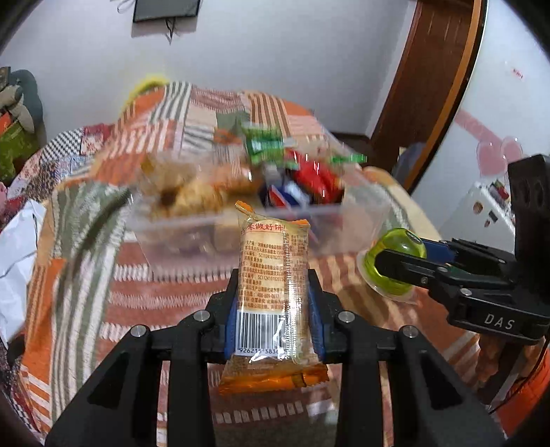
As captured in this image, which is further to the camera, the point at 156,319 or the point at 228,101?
the point at 228,101

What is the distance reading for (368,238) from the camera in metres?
0.24

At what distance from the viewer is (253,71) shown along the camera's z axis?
123.1 centimetres

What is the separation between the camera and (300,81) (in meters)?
1.42

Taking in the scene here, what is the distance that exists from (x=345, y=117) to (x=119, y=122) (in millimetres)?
1958

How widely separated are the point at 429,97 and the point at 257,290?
7.084 ft

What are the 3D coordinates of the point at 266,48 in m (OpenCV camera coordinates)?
(-0.058, -1.197, 1.123)

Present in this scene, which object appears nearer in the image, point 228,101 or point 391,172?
point 228,101

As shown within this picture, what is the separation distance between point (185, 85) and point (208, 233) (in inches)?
24.49

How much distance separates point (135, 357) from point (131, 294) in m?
0.16

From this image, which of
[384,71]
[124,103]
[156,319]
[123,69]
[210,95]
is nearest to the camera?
[156,319]

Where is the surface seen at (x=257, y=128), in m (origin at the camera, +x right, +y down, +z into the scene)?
(-0.018, -0.099, 0.209)

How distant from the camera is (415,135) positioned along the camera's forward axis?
1.57m

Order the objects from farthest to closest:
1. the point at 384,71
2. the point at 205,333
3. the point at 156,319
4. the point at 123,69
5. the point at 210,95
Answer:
1. the point at 384,71
2. the point at 123,69
3. the point at 210,95
4. the point at 156,319
5. the point at 205,333

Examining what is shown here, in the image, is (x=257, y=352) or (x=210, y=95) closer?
(x=257, y=352)

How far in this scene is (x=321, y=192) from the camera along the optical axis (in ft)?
0.69

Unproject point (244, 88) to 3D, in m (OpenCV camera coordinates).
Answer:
(-0.219, -0.961, 1.308)

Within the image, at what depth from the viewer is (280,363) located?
0.248 feet

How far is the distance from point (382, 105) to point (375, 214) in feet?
7.39

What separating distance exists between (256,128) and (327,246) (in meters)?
0.14

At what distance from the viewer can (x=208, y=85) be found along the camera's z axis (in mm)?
1182

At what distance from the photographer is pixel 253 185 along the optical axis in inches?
8.56

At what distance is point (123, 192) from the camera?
0.764ft
